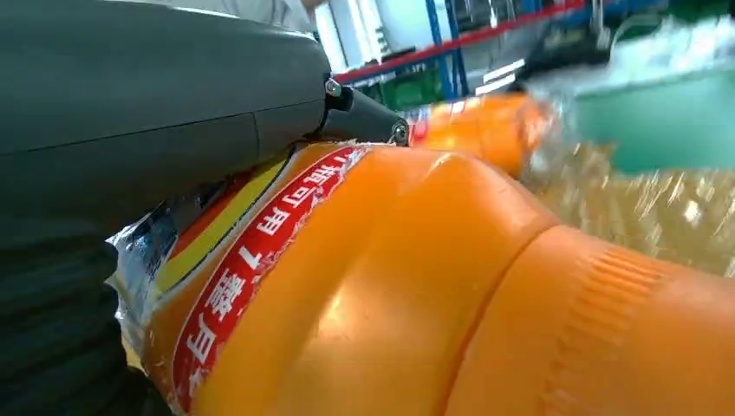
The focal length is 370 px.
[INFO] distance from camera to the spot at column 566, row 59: 0.750 metres
